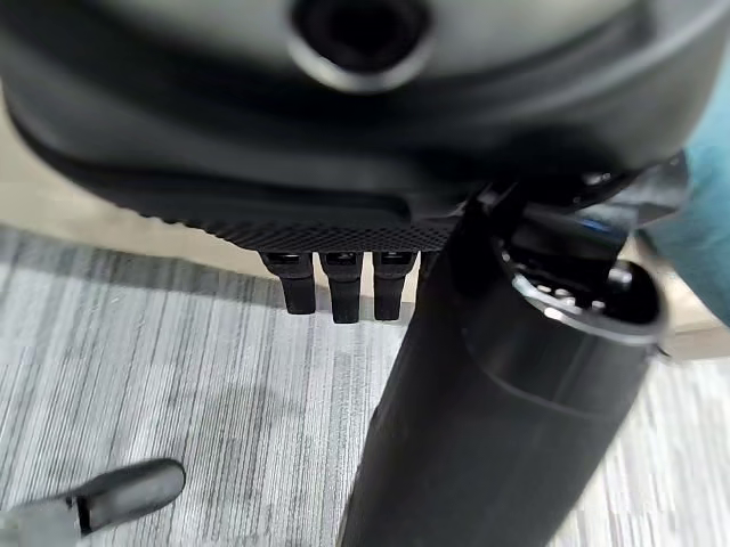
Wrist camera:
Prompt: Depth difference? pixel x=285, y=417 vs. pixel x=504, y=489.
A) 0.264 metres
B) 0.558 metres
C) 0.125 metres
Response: B

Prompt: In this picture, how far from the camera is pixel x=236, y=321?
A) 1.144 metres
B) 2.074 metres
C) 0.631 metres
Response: C

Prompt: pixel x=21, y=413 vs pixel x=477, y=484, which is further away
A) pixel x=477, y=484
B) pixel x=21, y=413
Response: B

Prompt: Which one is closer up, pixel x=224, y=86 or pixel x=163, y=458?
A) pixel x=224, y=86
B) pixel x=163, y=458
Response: A

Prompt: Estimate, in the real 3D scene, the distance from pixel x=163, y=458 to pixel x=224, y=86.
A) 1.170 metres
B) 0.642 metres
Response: B

